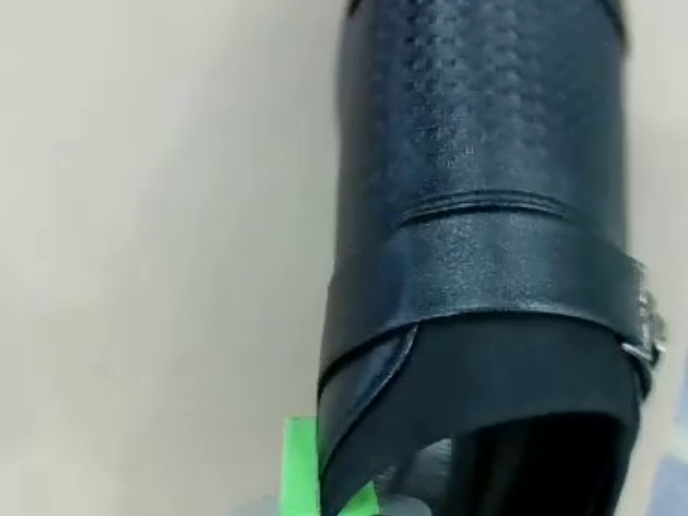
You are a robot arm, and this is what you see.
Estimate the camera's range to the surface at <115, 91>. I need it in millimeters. Roughly 229 millimetres from the viewpoint.
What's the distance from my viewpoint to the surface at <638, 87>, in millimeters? I'd say 207 millimetres.
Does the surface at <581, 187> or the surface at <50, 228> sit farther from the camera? It would be the surface at <50, 228>.
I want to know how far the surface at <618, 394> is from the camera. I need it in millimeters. Roughly 112 millimetres.
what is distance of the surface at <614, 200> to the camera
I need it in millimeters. About 134 millimetres from the camera.
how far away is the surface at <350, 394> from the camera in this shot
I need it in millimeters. Roughly 118 millimetres.
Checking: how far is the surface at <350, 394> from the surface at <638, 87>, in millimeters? It's about 156 millimetres.
